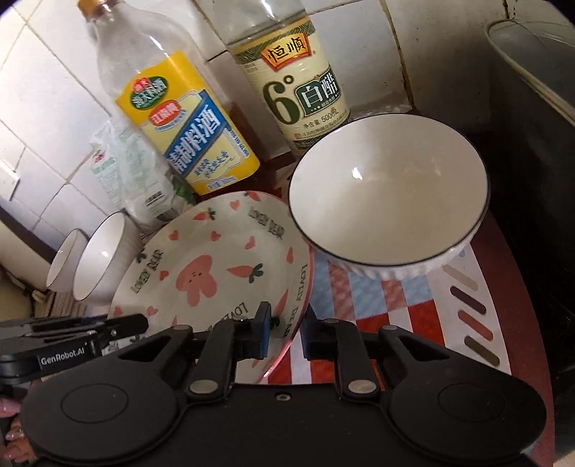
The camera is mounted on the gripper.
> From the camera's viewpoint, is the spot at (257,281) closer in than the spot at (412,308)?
No
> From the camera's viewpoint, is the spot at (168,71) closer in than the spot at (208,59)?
Yes
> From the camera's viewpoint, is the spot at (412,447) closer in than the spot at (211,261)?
Yes
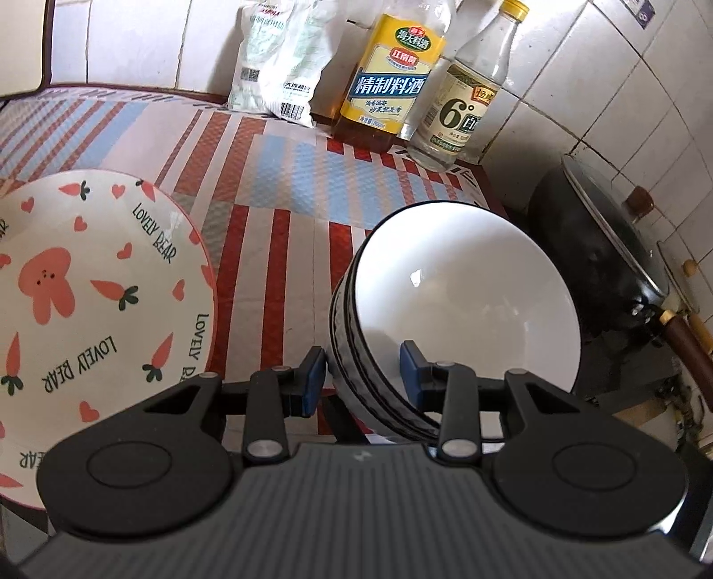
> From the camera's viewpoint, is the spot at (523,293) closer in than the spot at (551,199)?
Yes
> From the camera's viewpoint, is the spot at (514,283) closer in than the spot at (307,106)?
Yes
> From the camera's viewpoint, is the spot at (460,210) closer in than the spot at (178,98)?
Yes
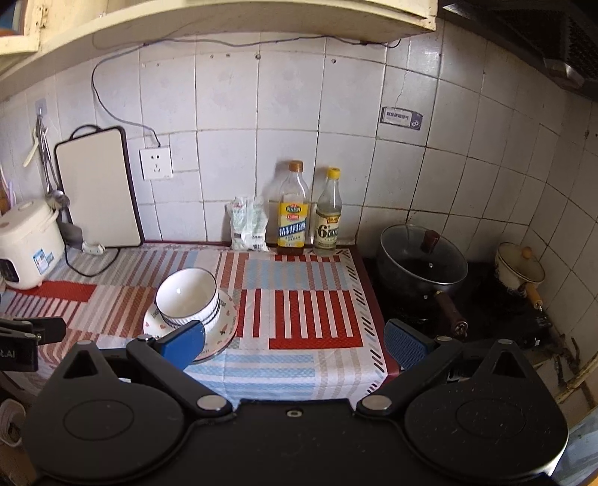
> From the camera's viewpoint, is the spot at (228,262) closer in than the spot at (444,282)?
No
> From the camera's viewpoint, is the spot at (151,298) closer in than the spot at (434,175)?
Yes
